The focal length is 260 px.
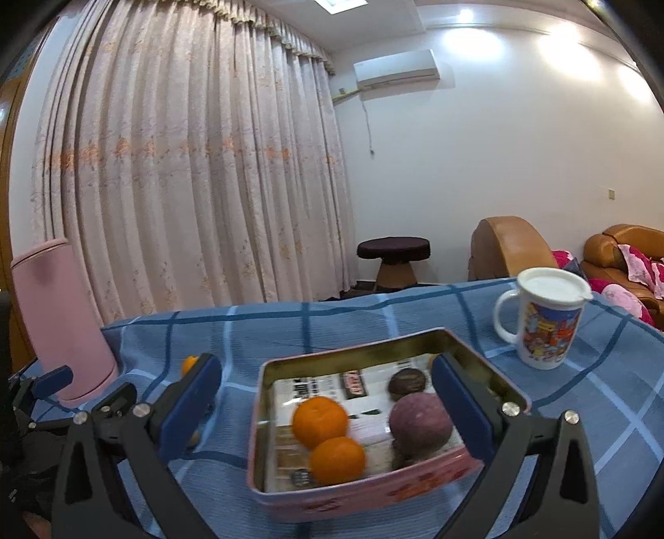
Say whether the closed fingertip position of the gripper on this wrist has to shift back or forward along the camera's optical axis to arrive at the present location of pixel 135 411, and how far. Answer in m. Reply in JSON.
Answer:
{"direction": "back", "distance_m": 0.072}

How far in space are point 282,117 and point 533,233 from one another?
5.944 feet

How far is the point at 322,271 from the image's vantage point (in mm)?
2205

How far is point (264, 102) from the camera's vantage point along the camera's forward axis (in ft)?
4.620

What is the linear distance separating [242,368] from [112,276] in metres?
0.894

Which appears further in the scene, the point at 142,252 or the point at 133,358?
the point at 142,252

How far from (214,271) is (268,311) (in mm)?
1068

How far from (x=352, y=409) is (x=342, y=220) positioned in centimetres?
231.1

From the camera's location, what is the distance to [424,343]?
10.47 inches

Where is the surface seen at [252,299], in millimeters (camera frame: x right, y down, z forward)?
(-419, 94, 1441)

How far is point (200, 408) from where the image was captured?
3.20 inches

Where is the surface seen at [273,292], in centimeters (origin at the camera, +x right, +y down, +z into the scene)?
(-32.4, 5.6, 160.6)

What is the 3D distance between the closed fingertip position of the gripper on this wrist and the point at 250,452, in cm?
8.8

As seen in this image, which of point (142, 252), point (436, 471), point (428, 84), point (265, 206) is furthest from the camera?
point (428, 84)

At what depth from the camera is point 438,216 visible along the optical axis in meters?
2.196

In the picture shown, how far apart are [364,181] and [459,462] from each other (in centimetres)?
260.0

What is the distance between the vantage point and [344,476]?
0.443 ft

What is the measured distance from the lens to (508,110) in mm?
1434

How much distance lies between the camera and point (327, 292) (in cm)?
228.7

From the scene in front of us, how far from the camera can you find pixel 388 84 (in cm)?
189.6

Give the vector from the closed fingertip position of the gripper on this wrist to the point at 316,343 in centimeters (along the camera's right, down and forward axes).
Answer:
(-1.1, 3.6, 17.4)

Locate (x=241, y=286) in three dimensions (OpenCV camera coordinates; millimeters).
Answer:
(-476, 14, 1406)

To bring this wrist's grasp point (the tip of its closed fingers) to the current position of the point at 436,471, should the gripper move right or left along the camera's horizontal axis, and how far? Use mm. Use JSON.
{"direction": "right", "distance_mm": 68}

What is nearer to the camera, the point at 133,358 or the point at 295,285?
the point at 133,358

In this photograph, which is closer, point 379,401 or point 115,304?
point 379,401

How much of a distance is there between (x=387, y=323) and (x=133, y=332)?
390 millimetres

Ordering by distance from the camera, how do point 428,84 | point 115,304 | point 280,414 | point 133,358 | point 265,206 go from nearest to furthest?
point 280,414
point 133,358
point 115,304
point 265,206
point 428,84
